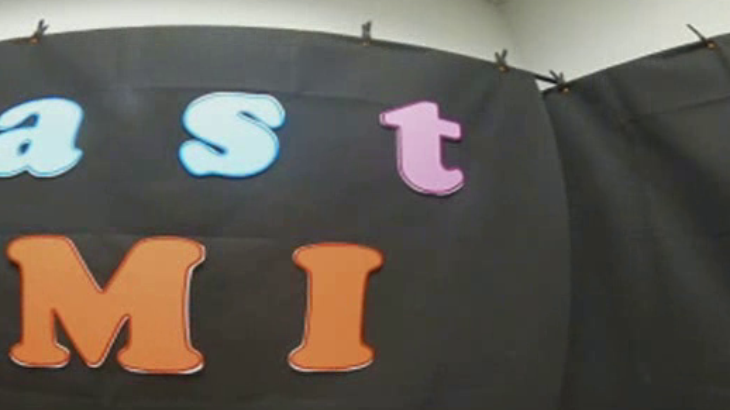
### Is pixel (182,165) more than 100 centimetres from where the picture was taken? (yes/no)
No

